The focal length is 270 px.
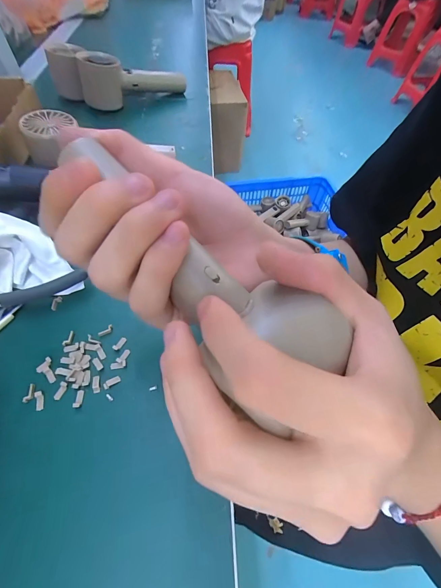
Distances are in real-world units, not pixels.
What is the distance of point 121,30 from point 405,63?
224.6 centimetres

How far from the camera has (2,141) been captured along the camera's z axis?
0.276m

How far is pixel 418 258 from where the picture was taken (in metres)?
0.214

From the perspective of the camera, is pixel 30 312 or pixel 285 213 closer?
pixel 30 312

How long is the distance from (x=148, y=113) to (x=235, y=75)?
1307 mm

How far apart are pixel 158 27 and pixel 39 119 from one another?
0.709 metres

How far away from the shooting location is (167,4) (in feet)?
2.505

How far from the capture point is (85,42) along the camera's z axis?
0.686m

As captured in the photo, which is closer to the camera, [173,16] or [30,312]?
[30,312]

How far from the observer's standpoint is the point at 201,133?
389 mm

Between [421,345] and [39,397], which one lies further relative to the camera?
[421,345]

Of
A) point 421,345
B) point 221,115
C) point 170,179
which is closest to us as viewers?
point 170,179

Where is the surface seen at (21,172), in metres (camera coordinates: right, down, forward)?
(-0.195, -0.120, 0.265)

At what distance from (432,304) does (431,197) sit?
0.084 metres

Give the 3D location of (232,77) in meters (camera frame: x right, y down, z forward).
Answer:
(0.059, -1.108, 1.379)

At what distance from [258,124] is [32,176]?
176.8 centimetres

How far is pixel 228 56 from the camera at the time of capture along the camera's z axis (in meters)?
1.408

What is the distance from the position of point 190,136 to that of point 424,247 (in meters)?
0.326

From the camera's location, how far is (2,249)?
238 millimetres

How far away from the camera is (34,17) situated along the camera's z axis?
667 millimetres

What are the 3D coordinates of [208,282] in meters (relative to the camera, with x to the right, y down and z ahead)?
(-0.005, -0.005, 0.114)

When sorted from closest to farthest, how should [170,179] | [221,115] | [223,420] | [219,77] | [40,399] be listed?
[223,420]
[170,179]
[40,399]
[221,115]
[219,77]

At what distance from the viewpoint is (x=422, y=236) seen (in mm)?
205
